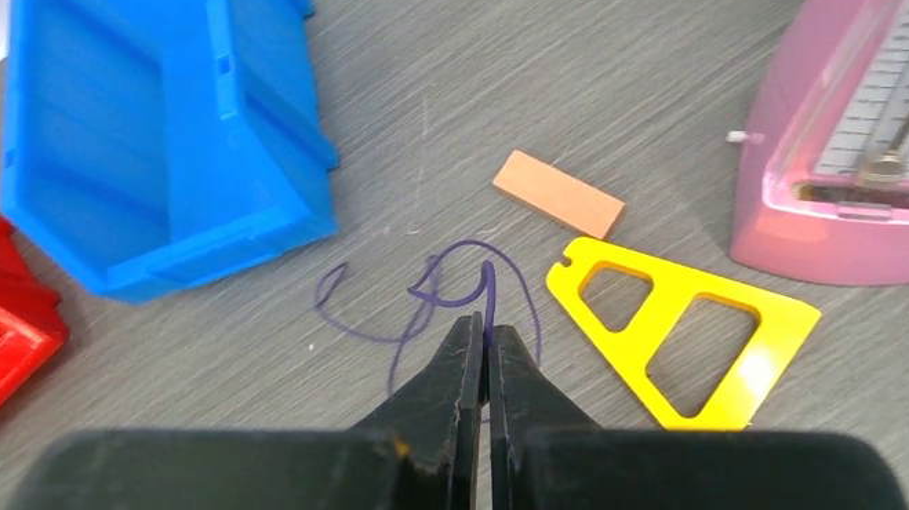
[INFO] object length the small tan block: 7.4cm
